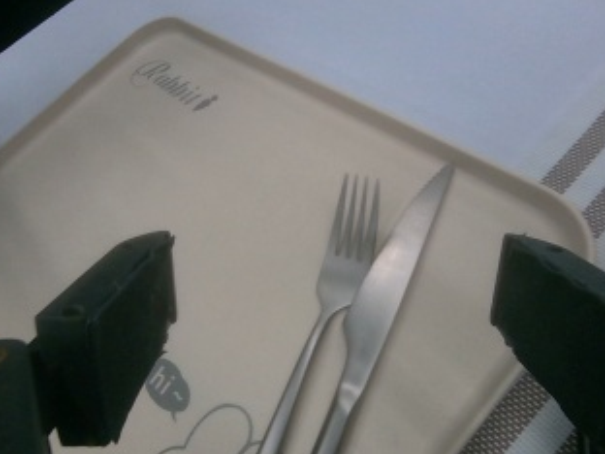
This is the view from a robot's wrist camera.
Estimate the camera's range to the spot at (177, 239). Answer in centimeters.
Roughly 24.7 centimeters

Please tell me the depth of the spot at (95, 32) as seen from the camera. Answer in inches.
Roughly 15.9 inches

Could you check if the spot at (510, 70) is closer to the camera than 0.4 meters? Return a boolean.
True

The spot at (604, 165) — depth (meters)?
Roughly 0.198 meters

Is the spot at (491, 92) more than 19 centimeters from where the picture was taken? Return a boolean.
True

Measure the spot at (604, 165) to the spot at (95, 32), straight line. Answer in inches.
Roughly 16.9 inches

